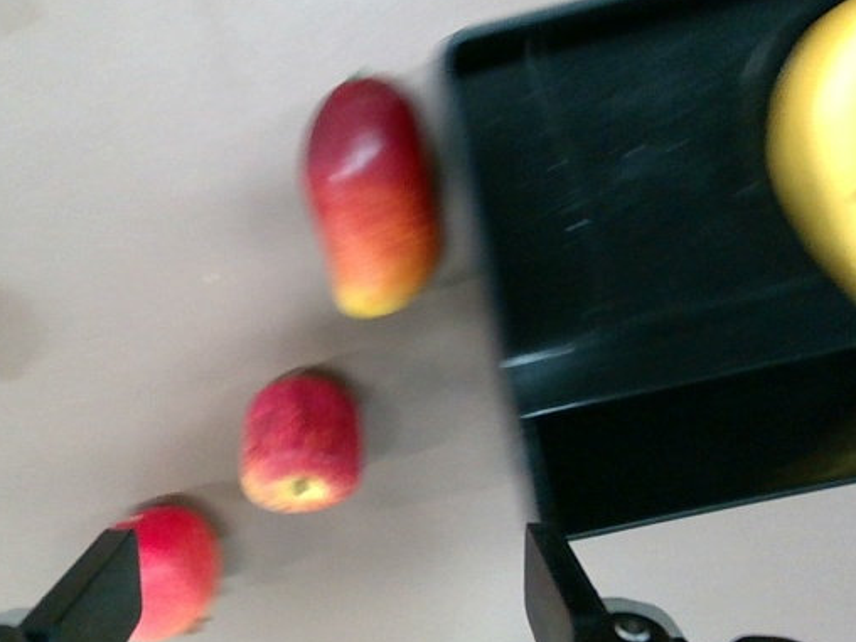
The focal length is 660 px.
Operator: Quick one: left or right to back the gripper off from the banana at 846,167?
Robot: left
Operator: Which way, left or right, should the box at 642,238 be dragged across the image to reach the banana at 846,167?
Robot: right
